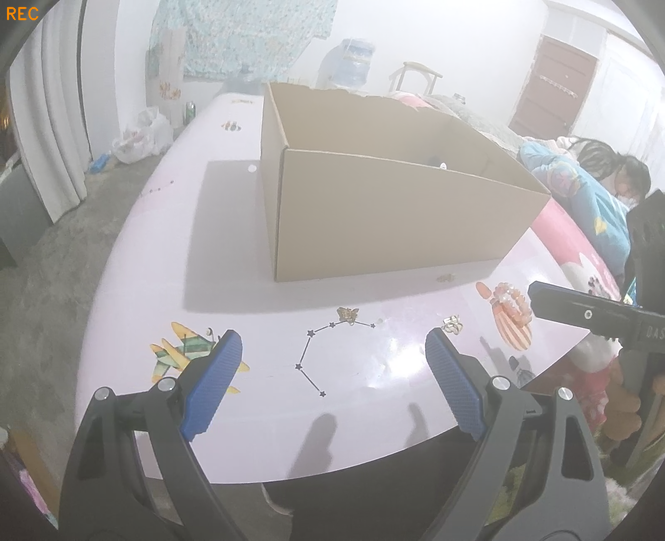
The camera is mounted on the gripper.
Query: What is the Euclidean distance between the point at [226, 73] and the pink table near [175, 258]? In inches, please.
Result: About 76.2 inches
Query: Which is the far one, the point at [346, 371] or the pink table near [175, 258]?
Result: The pink table near [175, 258]
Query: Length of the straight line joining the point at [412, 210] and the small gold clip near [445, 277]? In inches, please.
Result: About 4.3 inches
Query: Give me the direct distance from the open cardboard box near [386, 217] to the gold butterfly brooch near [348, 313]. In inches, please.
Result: About 3.1 inches
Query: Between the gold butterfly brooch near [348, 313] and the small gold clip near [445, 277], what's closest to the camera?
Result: The gold butterfly brooch
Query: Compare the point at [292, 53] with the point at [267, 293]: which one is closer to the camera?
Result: The point at [267, 293]
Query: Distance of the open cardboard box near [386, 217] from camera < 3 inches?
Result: No
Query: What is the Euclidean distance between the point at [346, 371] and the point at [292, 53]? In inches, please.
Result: About 81.7 inches
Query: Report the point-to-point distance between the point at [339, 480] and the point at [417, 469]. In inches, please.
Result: About 2.2 inches
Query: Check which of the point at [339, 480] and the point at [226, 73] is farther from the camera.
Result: The point at [226, 73]
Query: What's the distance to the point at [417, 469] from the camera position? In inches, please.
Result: About 4.9 inches
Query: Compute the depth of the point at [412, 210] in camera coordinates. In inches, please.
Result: About 6.7 inches
